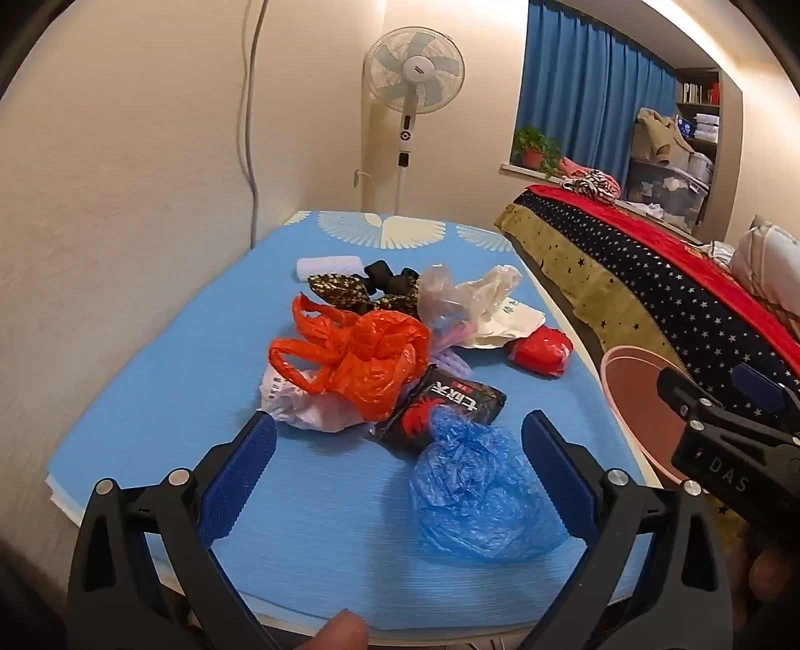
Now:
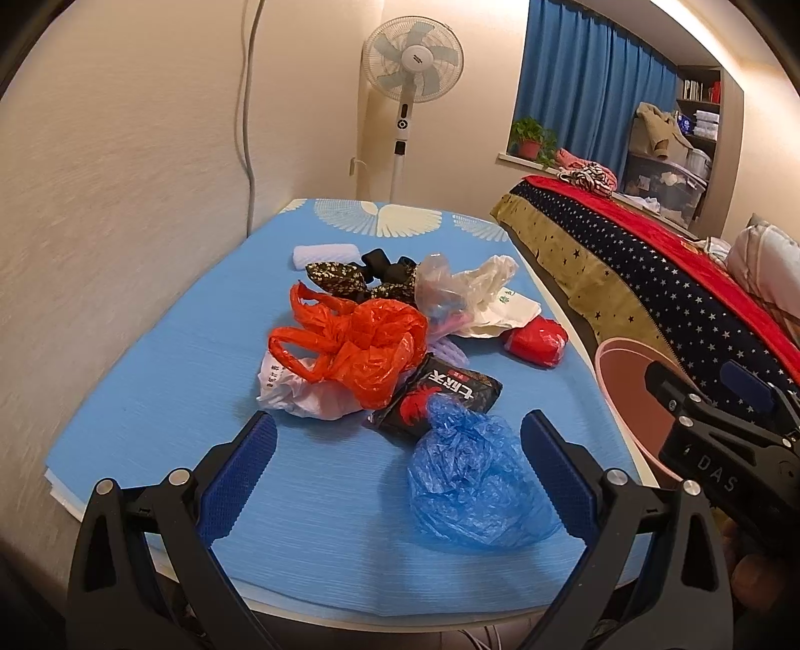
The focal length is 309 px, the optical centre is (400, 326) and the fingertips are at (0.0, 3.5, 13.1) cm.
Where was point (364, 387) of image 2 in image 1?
[365, 399]
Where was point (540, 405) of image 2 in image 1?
[541, 407]
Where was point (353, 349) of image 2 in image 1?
[354, 360]
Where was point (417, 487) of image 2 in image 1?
[419, 500]
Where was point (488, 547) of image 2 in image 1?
[491, 560]
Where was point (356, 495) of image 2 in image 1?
[357, 507]
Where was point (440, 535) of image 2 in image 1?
[442, 548]
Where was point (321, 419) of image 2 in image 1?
[322, 431]
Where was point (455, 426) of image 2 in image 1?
[458, 438]
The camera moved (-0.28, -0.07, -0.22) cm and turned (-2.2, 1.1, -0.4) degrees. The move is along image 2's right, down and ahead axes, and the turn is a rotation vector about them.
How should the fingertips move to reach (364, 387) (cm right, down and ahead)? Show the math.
In image 1: (365, 399)
Lens distortion: small
With the camera's turn undone = (365, 399) rotated by (2.2, -1.1, 0.4) degrees = (359, 386)
Disparity in x = 359 - 364 = -5 px, too small to triangulate
Depth by eye ≈ 16.9 cm
Right of the camera = (x - centre x) × depth / focal length = (364 - 400) × 16.9 / 309 = -2.0 cm
Down from the camera = (y - centre y) × depth / focal length = (387 - 326) × 16.9 / 309 = 3.3 cm
From the fingertips = (right, down, depth) - fingertips = (-2.0, 3.3, 16.9) - (0.0, 3.5, 13.1) = (-2.0, -0.2, 3.8) cm
Between the fingers? no
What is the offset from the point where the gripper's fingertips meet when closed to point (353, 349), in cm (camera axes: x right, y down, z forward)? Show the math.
In image 1: (354, 360)
Lens distortion: small
With the camera's turn undone = (354, 360) rotated by (2.2, -1.1, 0.4) degrees = (348, 348)
Disparity in x = 348 - 353 = -5 px, too small to triangulate
Depth by eye ≈ 20.3 cm
Right of the camera = (x - centre x) × depth / focal length = (353 - 400) × 20.3 / 309 = -3.1 cm
Down from the camera = (y - centre y) × depth / focal length = (349 - 326) × 20.3 / 309 = 1.5 cm
From the fingertips = (right, down, depth) - fingertips = (-3.1, 1.5, 20.3) - (0.0, 3.5, 13.1) = (-3.1, -2.0, 7.2) cm
Between the fingers? no
